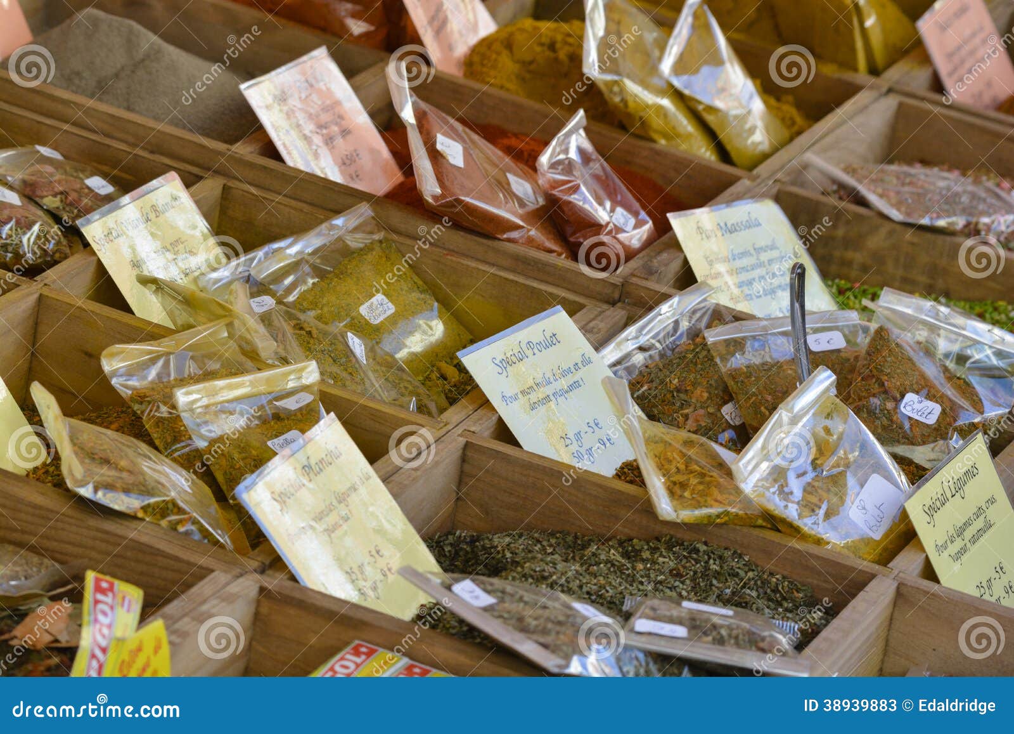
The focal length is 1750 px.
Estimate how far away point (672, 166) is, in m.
1.61
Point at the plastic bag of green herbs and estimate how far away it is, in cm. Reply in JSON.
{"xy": [540, 624], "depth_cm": 95.1}
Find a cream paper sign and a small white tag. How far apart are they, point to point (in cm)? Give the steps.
Cream paper sign: pixel (338, 522), depth ≈ 103.8 cm
Small white tag: pixel (876, 505), depth ≈ 114.4 cm
Difference in the image plane ≈ 34.2 cm
Depth difference = 114.4 - 103.8 = 10.6 cm
Distance = √(difference in the image plane² + depth difference²) = √(34.2² + 10.6²) = 35.8 cm
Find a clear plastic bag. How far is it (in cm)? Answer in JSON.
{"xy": [130, 476], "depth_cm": 104.8}
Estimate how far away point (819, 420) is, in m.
1.16
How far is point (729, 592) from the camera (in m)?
1.07
